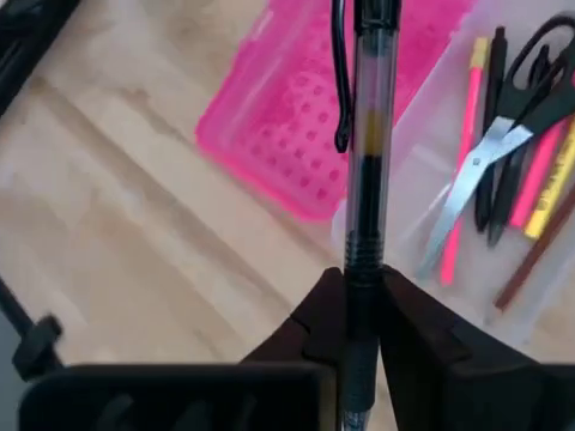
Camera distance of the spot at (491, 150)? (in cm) 24 cm.
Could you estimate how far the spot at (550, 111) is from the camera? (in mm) 230 mm.
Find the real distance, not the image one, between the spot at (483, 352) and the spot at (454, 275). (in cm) 21 cm.
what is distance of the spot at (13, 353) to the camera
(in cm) 36 cm.
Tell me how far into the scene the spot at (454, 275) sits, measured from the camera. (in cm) 25 cm.
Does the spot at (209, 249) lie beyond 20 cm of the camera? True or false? True.
